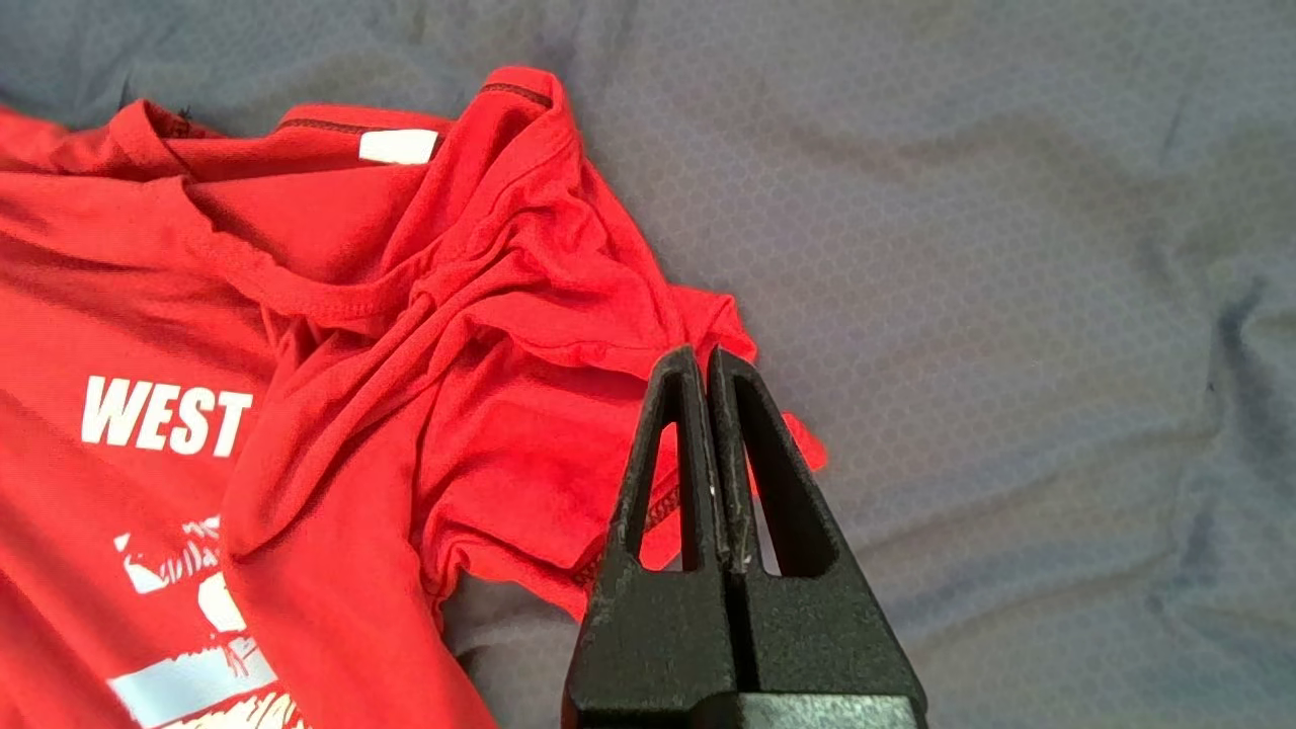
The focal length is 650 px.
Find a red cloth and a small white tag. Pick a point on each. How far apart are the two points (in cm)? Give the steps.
Red cloth: at (407, 322), depth ~ 25.6 cm
Small white tag: at (393, 145), depth ~ 26.7 cm
Gap in the image plane ~ 7.4 cm
Depth gap = 26.7 - 25.6 = 1.1 cm
Total distance = sqrt(gap in the image plane**2 + depth gap**2) = sqrt(7.4**2 + 1.1**2) = 7.5 cm
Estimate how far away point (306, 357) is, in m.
0.27
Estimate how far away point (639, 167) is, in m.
0.27
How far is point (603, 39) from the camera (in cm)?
27.7
